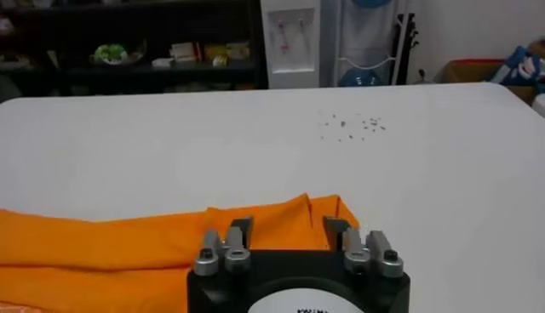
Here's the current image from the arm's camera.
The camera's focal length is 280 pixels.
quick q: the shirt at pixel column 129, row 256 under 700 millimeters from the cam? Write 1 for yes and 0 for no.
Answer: 1
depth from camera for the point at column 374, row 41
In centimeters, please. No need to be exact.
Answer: 180 centimeters
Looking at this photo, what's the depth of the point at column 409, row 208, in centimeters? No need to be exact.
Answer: 35 centimeters
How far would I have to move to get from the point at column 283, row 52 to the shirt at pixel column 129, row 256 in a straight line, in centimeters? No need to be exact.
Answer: 144 centimeters
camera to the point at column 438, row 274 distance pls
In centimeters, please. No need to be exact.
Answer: 28 centimeters
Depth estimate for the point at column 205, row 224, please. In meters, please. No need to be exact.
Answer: 0.35 meters
